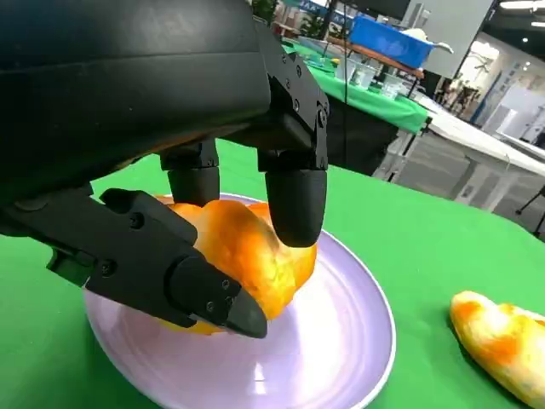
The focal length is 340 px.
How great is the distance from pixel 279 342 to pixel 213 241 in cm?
10.1

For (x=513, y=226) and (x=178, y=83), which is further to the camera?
(x=513, y=226)

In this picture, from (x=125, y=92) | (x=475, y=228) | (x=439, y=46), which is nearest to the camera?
(x=125, y=92)

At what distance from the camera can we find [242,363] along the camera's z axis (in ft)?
0.605

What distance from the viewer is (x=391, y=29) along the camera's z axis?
36.73 inches

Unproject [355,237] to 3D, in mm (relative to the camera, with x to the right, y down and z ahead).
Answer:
(84, 34, 358)

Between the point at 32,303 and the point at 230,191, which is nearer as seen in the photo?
the point at 32,303

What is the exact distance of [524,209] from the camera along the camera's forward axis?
3350 mm

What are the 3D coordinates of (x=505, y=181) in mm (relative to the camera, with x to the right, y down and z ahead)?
(1475, -160, 2145)

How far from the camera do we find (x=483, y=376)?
23.8 cm

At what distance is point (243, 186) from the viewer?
376 millimetres

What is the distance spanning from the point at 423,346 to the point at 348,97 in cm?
77.8

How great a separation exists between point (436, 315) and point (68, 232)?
0.955ft

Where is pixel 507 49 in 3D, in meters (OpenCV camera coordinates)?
(3.141, -2.137, 4.525)

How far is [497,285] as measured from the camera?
1.214 ft

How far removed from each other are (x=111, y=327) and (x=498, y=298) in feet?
1.185

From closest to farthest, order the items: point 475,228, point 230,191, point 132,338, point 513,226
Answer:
1. point 132,338
2. point 230,191
3. point 475,228
4. point 513,226

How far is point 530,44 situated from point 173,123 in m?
5.927

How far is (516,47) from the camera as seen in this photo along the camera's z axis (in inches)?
176.07

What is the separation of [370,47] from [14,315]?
3.408 feet

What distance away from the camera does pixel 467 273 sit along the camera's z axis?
0.368 m

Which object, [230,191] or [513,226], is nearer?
[230,191]

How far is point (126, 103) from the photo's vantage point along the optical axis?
60 mm
